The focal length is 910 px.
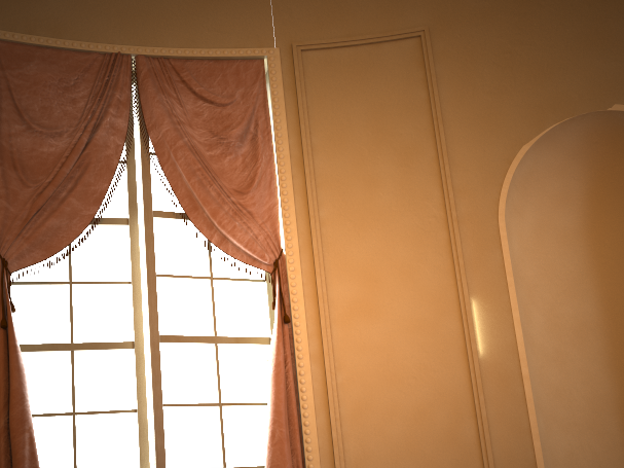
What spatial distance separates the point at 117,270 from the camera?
4372mm

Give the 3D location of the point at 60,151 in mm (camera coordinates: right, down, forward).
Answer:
(-1152, -373, 4228)

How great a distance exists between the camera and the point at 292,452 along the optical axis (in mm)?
3962

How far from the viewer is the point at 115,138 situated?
14.4ft

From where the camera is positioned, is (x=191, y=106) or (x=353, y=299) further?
(x=191, y=106)

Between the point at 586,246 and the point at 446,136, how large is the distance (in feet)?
2.97

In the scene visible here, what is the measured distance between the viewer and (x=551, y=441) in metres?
4.10

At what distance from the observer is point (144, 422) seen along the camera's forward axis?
13.5 ft

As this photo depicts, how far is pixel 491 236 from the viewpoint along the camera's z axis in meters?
4.30

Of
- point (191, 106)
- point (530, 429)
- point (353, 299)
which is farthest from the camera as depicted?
point (191, 106)

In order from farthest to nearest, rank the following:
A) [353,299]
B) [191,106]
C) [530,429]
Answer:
[191,106], [353,299], [530,429]

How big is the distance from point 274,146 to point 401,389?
1417 mm

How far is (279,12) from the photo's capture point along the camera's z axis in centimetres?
482

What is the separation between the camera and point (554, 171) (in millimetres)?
4582

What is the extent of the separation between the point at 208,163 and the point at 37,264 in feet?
3.09

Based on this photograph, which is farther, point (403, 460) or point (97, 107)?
point (97, 107)

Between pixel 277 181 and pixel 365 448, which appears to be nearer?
pixel 365 448

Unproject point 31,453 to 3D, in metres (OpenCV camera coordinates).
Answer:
(-1.13, 0.88, 3.61)

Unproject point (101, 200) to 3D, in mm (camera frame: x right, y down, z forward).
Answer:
(-980, -155, 4277)

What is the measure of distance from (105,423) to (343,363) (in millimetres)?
1118

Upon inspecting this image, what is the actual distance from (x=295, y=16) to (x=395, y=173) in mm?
1009

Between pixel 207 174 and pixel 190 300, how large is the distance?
616 millimetres

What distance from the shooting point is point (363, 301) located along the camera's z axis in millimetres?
4266
